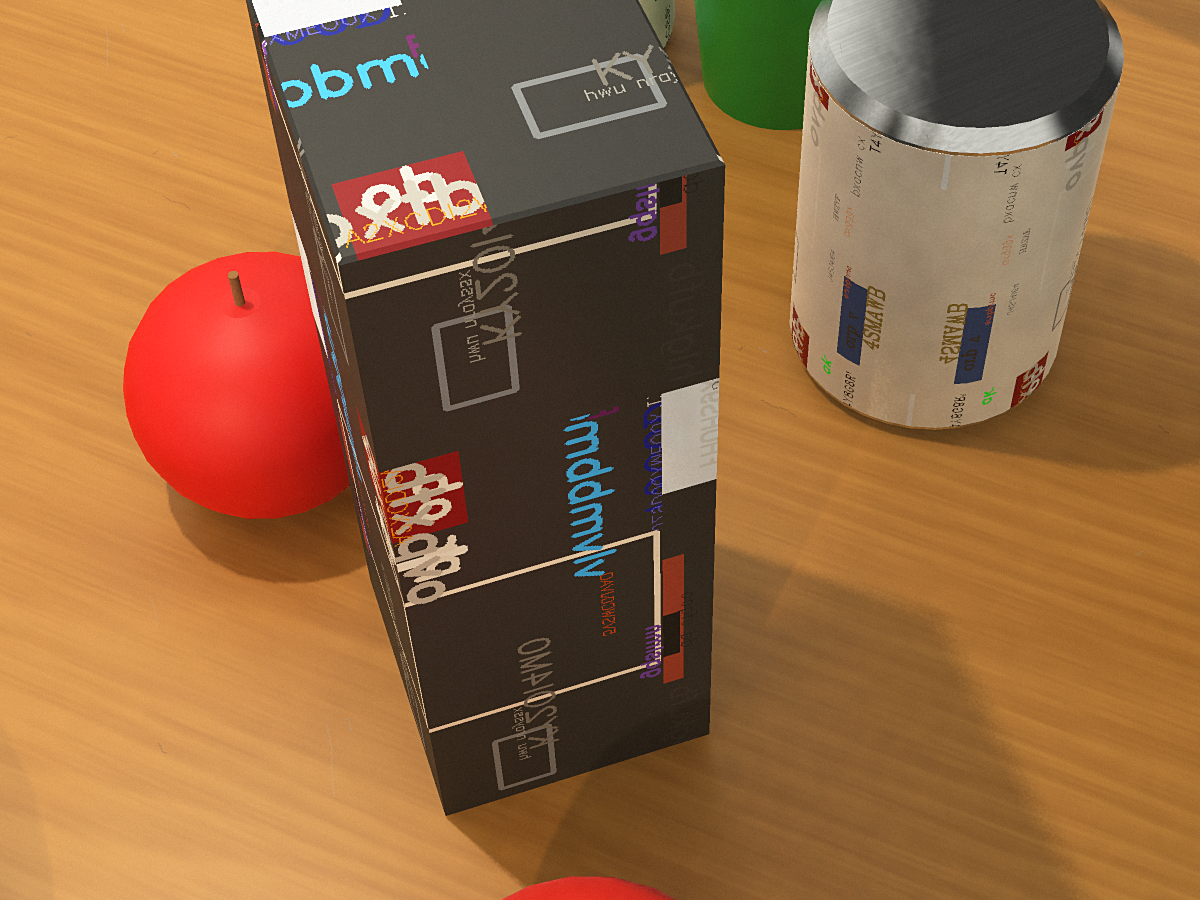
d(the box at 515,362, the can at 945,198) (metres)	0.153
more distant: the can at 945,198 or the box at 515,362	can
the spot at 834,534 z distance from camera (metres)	0.525
